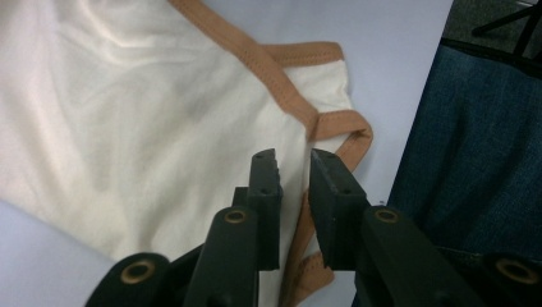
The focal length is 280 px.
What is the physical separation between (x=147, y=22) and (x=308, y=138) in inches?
4.28

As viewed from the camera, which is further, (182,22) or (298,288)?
(182,22)

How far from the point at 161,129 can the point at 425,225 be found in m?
0.215

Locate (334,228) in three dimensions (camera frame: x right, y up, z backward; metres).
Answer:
(0.018, -0.021, -0.077)

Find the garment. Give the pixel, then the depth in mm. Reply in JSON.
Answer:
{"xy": [128, 128], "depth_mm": 129}

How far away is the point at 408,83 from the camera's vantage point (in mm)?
148

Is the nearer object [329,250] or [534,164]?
[329,250]

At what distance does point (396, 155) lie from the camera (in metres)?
0.139

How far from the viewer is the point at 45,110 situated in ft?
0.470

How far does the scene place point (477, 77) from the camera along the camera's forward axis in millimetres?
228

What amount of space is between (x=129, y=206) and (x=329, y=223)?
0.299 ft

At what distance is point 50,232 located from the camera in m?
0.134

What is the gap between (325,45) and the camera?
146 millimetres

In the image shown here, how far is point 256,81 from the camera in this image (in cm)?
13.3

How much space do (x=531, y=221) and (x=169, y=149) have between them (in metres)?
0.236

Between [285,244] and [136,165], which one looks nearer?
[285,244]

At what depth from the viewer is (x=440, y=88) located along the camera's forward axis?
8.94 inches

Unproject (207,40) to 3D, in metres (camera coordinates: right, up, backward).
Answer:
(-0.033, 0.060, -0.146)
